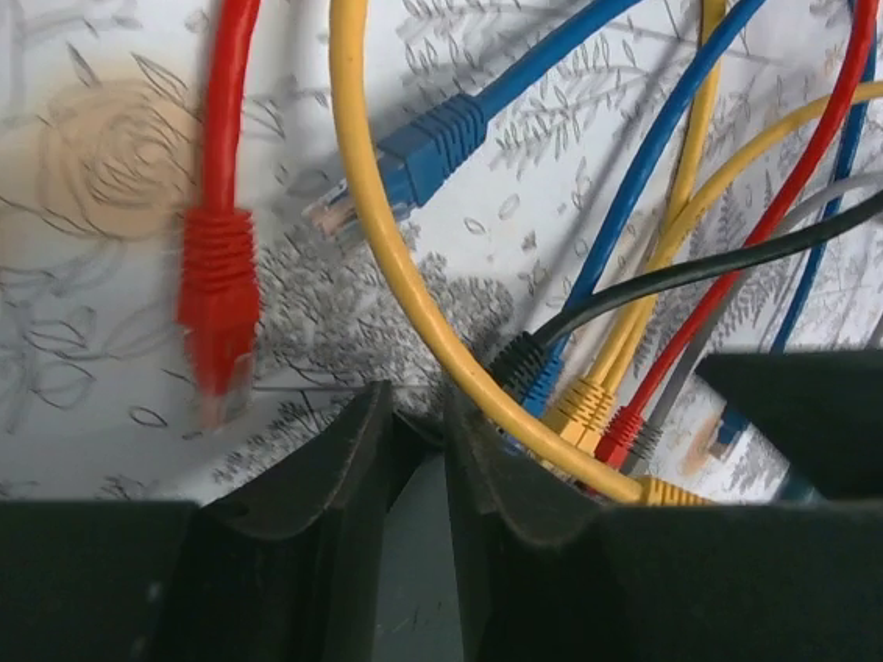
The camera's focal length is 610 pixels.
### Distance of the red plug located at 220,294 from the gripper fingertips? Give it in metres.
0.056 m in a straight line.

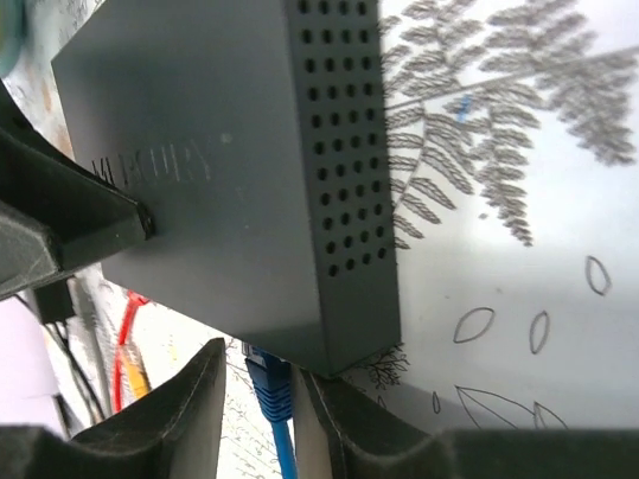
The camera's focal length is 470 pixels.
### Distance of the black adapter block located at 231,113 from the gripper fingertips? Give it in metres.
0.075 m in a straight line.

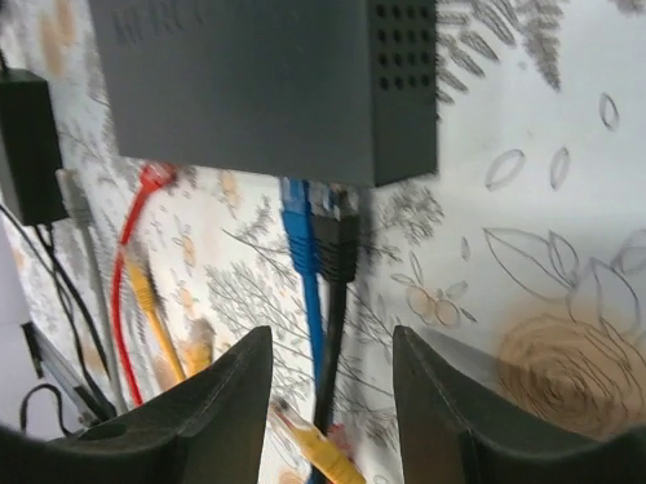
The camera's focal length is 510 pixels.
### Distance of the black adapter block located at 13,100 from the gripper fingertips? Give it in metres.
0.324 m in a straight line.

